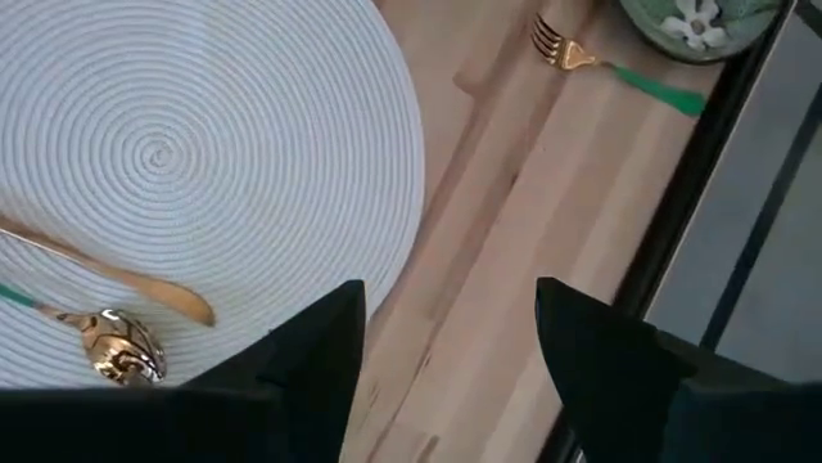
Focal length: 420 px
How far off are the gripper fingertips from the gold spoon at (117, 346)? Approx. 25.1cm
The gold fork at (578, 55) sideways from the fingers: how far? Right: 13.4cm
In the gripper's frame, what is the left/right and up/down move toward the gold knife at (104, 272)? Left: 21.0cm, down: 6.3cm
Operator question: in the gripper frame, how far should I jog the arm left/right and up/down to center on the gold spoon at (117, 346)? Left: 19.4cm, down: 10.2cm
